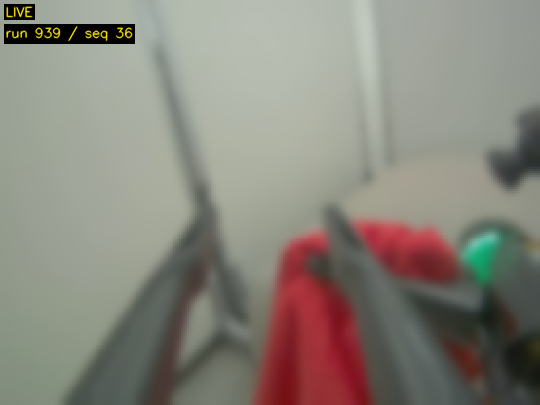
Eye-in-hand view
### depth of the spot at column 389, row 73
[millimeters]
1064 mm

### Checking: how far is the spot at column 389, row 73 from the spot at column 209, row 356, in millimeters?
1195 mm

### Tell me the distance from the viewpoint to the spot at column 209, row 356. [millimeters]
822 mm

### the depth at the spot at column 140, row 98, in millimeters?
600 mm

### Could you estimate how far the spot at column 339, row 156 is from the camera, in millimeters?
1257 mm

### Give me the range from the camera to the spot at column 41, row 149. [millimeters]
482 mm

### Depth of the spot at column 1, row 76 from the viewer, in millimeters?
430 mm

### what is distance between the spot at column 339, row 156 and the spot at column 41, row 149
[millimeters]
1066 mm

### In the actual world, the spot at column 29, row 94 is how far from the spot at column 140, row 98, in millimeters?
195 mm

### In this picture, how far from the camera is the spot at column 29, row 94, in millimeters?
460 mm

